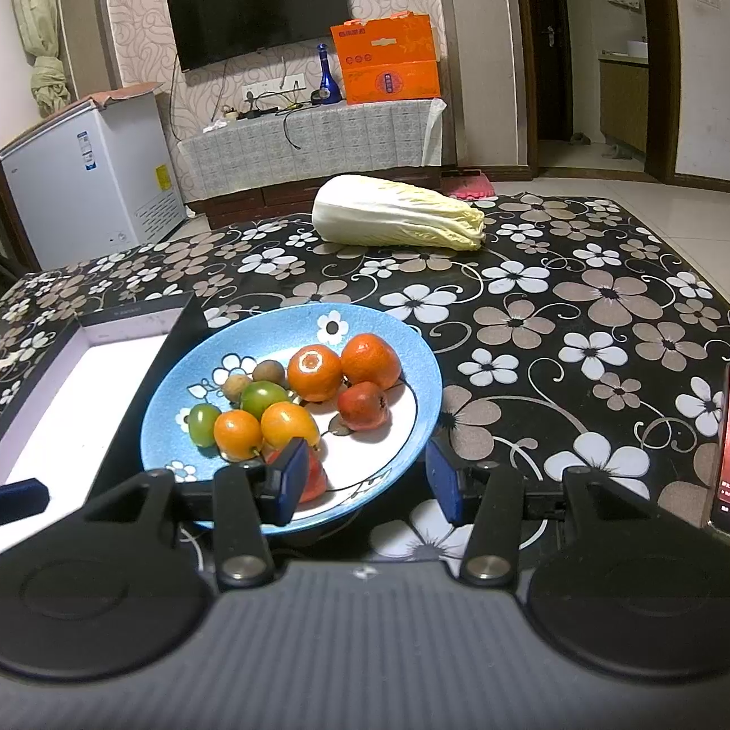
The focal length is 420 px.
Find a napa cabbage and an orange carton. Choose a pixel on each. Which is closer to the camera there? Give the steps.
Napa cabbage: pixel (397, 214), depth ~ 45.1 cm
Orange carton: pixel (388, 68), depth ~ 146.1 cm
Depths: 45.1 < 146.1
Closer: napa cabbage
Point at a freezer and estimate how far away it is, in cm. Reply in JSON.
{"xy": [85, 186], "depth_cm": 158.7}
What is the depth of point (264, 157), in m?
1.728
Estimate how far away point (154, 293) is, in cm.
50.2
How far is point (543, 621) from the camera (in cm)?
4.0
